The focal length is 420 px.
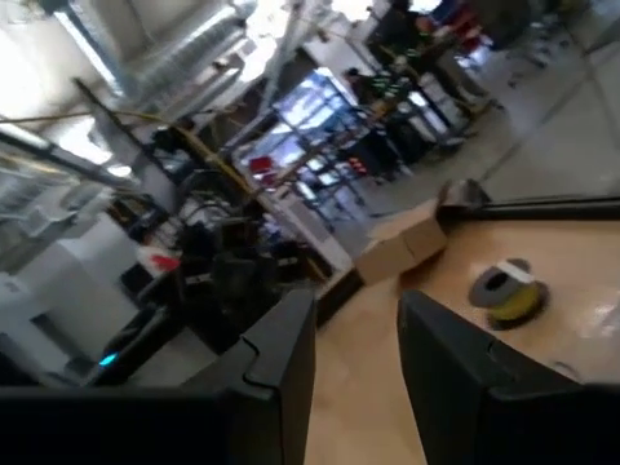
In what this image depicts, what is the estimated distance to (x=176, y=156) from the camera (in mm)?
1392

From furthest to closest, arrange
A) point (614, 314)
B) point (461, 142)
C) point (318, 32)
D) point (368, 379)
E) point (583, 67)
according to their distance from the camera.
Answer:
point (318, 32) → point (461, 142) → point (583, 67) → point (368, 379) → point (614, 314)

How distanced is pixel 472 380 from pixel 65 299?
5359 millimetres

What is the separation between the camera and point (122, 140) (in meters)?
1.163

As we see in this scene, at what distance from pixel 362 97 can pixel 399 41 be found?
2.367 feet

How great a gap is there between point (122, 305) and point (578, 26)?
5921mm

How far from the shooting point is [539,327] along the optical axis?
0.369 m

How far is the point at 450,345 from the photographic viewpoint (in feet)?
0.234

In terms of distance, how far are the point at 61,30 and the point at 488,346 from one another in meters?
4.026

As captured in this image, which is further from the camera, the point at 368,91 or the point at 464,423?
the point at 368,91

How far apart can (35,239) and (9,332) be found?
103.1 centimetres

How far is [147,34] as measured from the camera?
4.212 metres

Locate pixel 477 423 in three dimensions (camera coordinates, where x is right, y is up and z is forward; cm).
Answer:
(2.5, -2.8, 6.2)

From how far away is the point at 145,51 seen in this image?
431.9 centimetres

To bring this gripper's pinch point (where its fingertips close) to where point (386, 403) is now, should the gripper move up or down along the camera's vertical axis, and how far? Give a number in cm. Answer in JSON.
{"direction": "down", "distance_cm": 16.1}

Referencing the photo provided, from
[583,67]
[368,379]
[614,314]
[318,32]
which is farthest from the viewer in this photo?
[318,32]

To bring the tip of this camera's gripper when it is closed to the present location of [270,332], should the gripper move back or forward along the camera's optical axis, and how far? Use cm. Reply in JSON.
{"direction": "back", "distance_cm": 3.2}

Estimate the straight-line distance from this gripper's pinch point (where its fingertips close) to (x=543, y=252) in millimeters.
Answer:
426

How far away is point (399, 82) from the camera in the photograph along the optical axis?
4.472 meters

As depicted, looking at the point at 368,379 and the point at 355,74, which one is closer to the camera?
the point at 368,379

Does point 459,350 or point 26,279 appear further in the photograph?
point 26,279

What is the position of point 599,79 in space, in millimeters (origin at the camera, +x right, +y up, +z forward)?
(2054, 1084, 2941)

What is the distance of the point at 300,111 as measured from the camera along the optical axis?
16.279ft

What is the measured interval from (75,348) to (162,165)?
4437mm

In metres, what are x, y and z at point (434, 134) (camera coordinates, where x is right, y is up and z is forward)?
(1.390, 1.087, 4.676)

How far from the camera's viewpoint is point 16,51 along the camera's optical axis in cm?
301.3

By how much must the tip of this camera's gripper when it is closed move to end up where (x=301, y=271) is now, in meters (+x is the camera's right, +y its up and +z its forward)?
(-0.024, -0.043, 0.551)
